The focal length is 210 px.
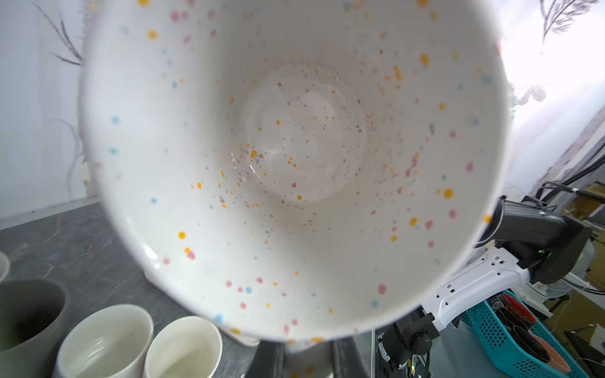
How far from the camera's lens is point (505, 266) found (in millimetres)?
372

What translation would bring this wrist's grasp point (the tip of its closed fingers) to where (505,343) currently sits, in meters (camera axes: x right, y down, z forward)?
(0.495, 0.319, 0.438)

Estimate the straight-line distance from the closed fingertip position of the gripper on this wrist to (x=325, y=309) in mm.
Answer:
38

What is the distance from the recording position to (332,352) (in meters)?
0.060

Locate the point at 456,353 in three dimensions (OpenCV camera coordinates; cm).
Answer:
(36.4, 38.8, 52.3)

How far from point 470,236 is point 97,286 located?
1.713 feet

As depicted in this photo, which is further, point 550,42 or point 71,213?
point 550,42

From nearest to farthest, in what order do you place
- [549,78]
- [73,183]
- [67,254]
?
[67,254]
[73,183]
[549,78]

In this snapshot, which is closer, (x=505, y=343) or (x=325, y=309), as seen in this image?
(x=325, y=309)

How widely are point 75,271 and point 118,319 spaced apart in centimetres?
17.8

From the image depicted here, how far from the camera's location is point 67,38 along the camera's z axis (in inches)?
14.77

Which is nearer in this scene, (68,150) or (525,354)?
(68,150)

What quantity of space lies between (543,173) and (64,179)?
3.924 feet

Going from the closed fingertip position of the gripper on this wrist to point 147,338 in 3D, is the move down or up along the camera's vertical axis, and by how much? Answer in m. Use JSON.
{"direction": "down", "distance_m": 0.127}

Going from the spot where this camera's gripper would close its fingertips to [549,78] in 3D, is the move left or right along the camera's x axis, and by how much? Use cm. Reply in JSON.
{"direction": "right", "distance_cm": 61.8}

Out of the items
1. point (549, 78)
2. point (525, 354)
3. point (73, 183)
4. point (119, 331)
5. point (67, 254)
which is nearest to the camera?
point (119, 331)

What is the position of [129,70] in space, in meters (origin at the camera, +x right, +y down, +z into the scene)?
(-0.037, -0.022, 0.043)

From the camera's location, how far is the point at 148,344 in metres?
0.256

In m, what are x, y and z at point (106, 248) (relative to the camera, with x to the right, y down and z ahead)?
(-0.398, 0.114, 0.415)

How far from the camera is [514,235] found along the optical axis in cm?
32.6

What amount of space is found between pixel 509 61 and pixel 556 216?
42.9 centimetres

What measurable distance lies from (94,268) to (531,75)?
106.1cm

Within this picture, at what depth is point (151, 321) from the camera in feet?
0.899

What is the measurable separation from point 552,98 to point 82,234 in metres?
1.133

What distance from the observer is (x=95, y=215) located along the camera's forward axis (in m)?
0.461

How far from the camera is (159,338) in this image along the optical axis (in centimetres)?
25.4

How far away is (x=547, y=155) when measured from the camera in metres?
0.582
